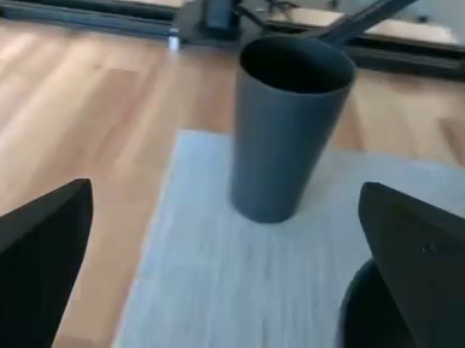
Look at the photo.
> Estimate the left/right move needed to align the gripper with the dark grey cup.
Right by 0.044 meters.
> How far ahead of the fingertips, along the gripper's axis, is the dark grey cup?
0.134 meters.
